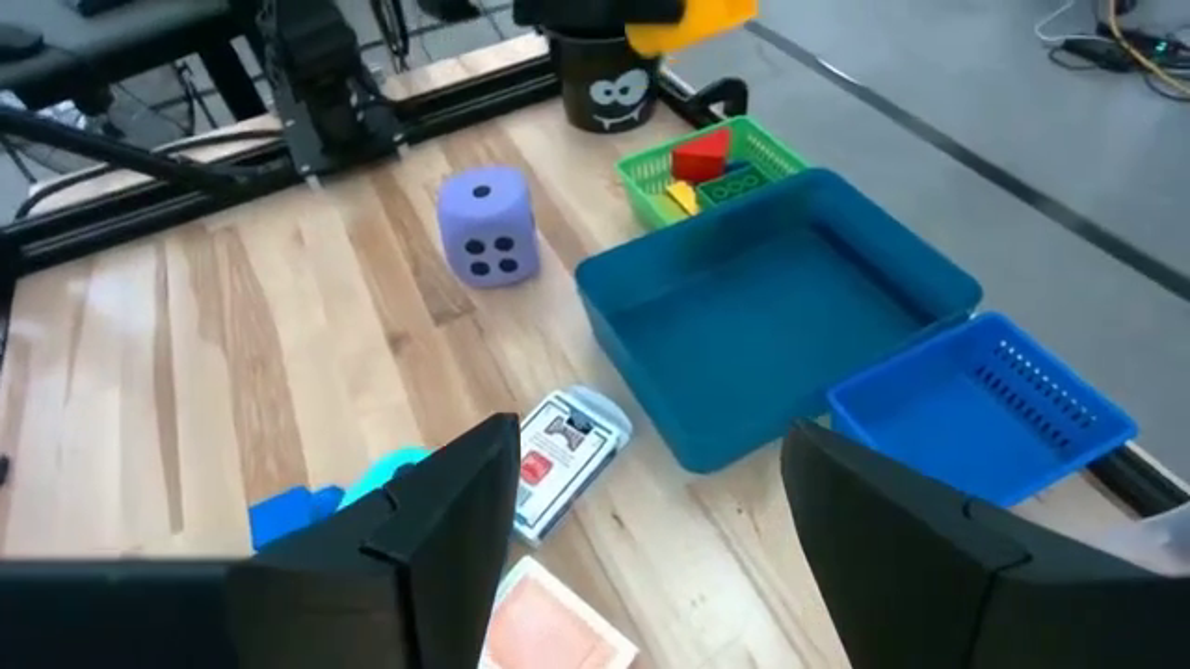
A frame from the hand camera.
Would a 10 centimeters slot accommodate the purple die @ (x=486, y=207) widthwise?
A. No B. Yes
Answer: B
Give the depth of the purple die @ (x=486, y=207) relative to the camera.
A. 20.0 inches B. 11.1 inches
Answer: A
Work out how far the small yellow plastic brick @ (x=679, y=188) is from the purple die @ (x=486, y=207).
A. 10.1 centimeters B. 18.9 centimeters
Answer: B
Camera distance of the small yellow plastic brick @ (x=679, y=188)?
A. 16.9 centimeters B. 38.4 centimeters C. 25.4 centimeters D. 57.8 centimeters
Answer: D
